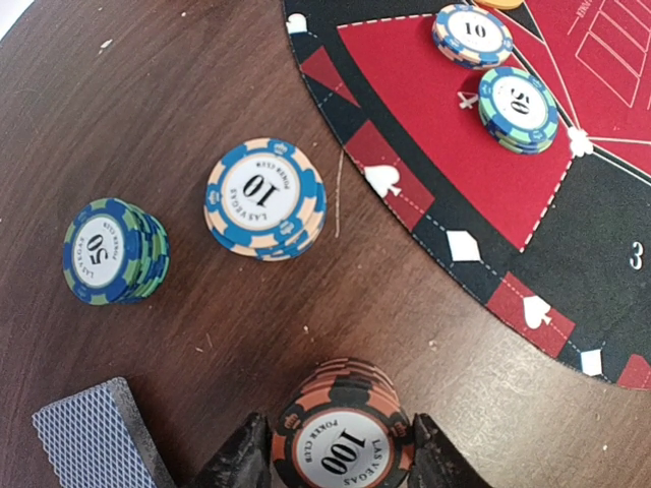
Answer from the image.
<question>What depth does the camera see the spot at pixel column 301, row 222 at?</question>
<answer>About 4.4 inches.</answer>
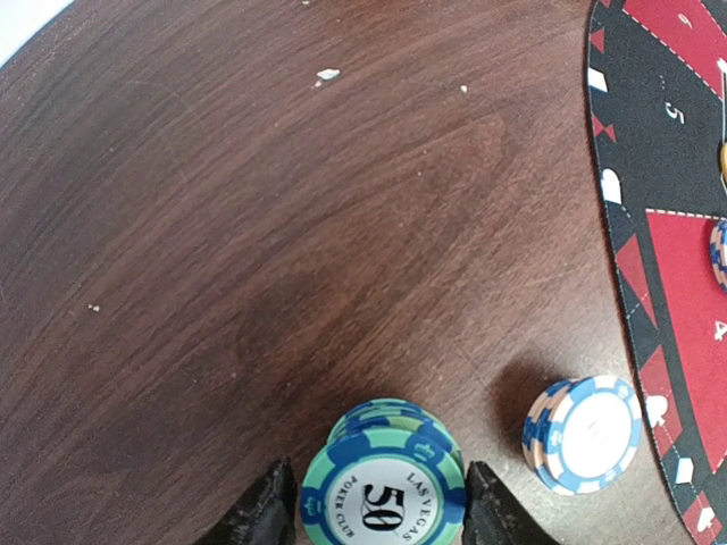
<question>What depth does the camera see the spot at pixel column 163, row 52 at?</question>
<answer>About 5.3 inches.</answer>
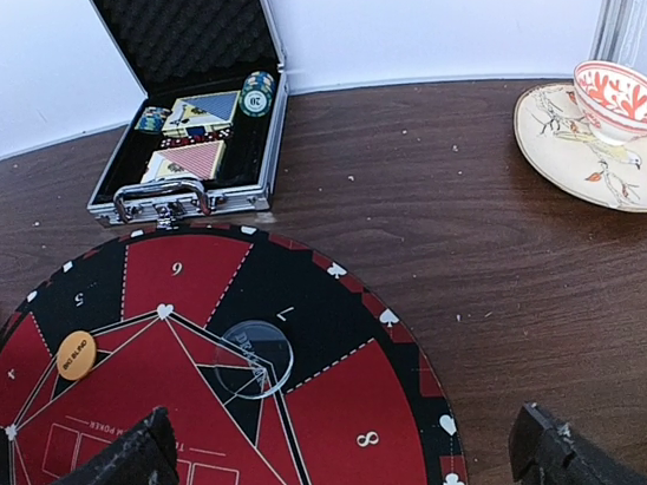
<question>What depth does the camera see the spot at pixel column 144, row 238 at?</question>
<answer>About 15.0 inches.</answer>
